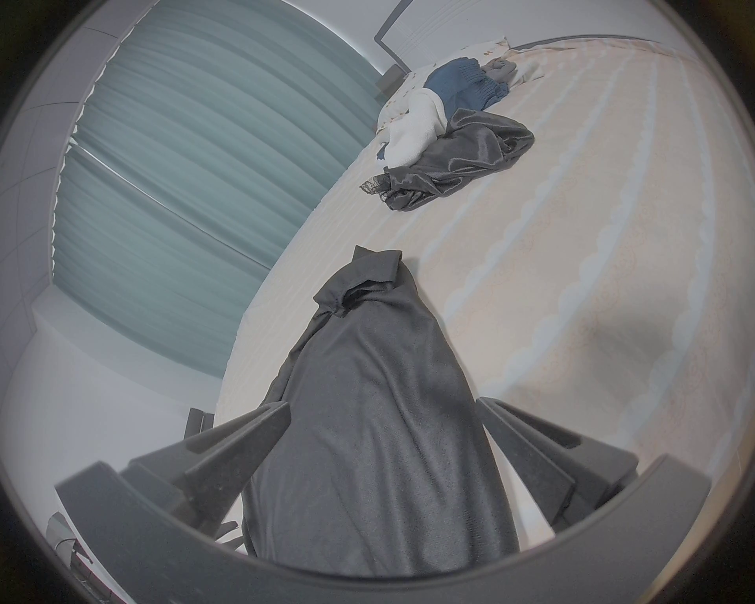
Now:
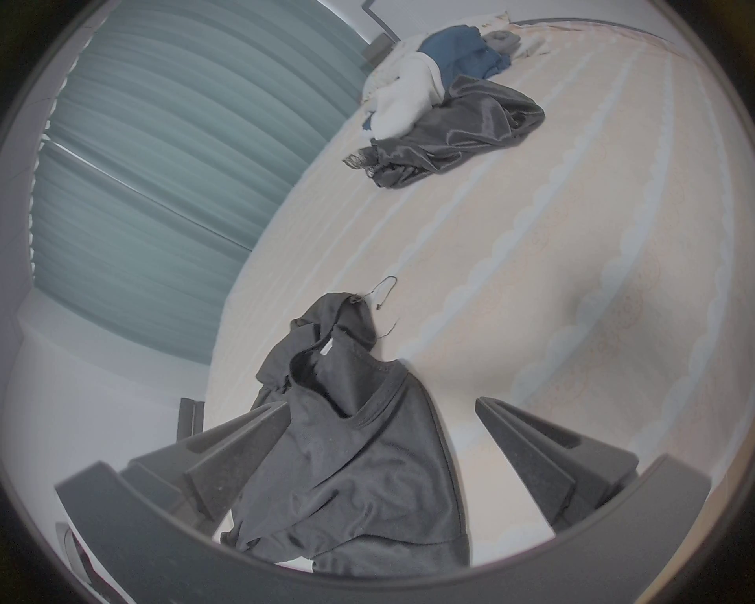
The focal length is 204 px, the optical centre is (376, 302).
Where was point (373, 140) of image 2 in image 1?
[386, 169]
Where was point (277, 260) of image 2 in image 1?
[296, 277]
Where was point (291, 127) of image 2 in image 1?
[312, 154]
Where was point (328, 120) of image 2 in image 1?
[346, 149]
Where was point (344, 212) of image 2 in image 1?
[360, 233]
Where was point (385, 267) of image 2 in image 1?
hidden
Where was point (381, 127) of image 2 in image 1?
[392, 157]
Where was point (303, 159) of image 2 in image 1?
[322, 184]
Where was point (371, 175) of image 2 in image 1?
[384, 199]
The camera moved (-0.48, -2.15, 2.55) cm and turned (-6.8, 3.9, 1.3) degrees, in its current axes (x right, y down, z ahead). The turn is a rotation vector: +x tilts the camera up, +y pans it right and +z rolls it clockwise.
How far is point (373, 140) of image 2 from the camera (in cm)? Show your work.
Match in image 1: (386, 169)
Lens distortion: too large to triangulate
Estimated depth: about 25.1 cm
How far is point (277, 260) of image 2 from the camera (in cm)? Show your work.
Match in image 1: (296, 277)
Lens distortion: small
Corrected for the turn = (296, 277) rotated by (6.8, -3.9, -1.3) degrees = (277, 253)
Shift in y = 253 - 260 = -7 px, too small to triangulate
Estimated depth: about 55.1 cm
